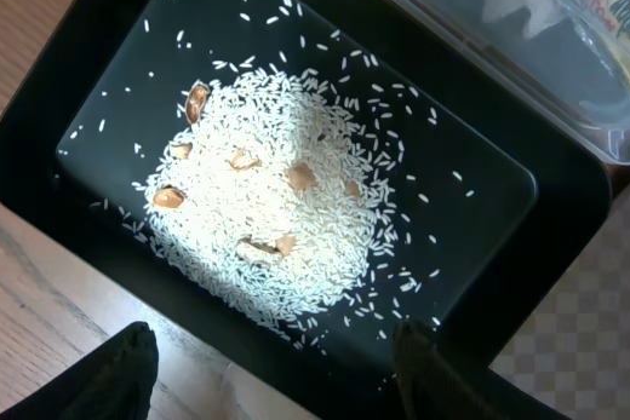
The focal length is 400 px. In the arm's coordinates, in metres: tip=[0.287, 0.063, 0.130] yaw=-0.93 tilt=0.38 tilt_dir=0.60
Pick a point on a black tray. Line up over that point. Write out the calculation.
Black tray: pixel (531, 218)
Where the gripper would land: (267, 242)
Error right in the image ≈ 0.154 m
Error up in the image ≈ 0.015 m
Image right, in the arm's axes = (cos(yaw), sin(yaw)) = (cos(-0.93), sin(-0.93)) = (0.598, -0.802)
Image up, in the arm's axes = (-sin(yaw), cos(yaw)) = (0.802, 0.598)
Move = error right × image right + error up × image up = 0.154 × (0.598, -0.802) + 0.015 × (0.802, 0.598) = (0.104, -0.115) m
Goal = tip + move = (0.287, 0.063) + (0.104, -0.115) = (0.391, -0.052) m
Distance to move = √(0.104² + (-0.115)²) = 0.155 m
Lined up to begin with (within 0.02 m)? 0.155 ≥ 0.02, so no
